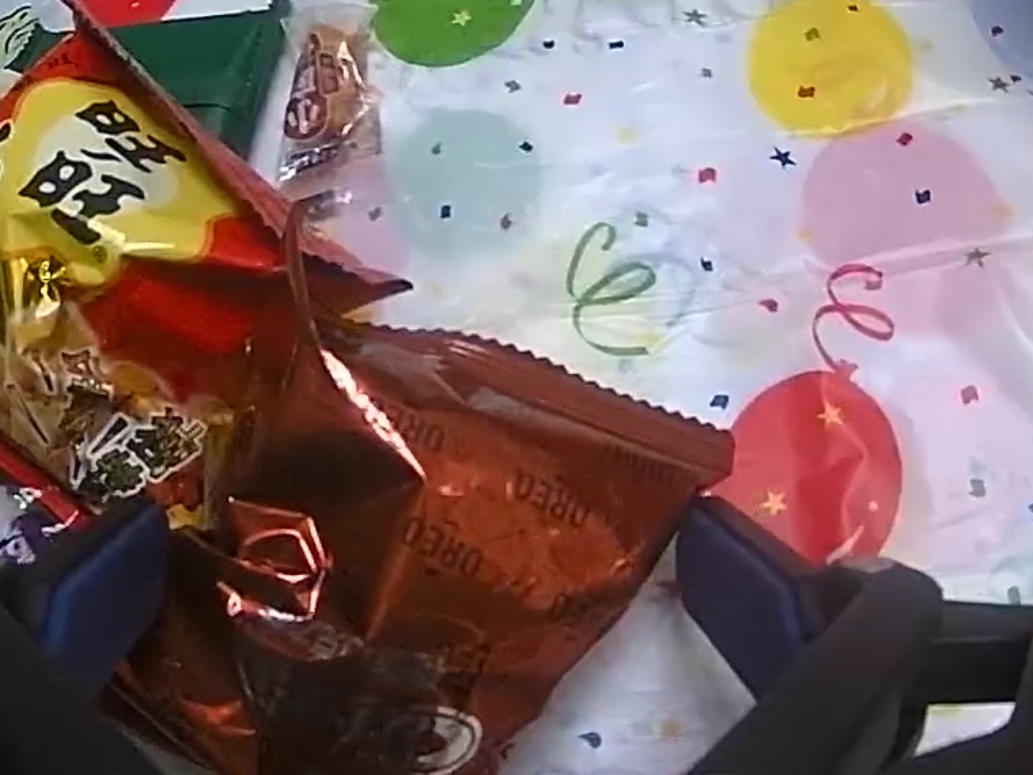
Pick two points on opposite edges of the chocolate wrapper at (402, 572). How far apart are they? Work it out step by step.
Physical size ≈ 5.7 cm
Edges: (218, 490), (583, 653)
Size in pixels = √((583 − 218)² + (653 − 490)²) = 400 px
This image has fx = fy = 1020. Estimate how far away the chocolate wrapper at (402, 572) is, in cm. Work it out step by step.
Depth = focal length × physical size / size in pixels = 1020 × 5.7 / 400 = 14.5 cm
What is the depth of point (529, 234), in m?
0.216
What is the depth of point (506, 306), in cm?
20.8
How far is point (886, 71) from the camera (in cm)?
21.4
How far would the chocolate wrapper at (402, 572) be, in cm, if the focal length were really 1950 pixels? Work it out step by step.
Depth = focal length × physical size / size in pixels = 1950 × 5.7 / 400 = 27.8 cm
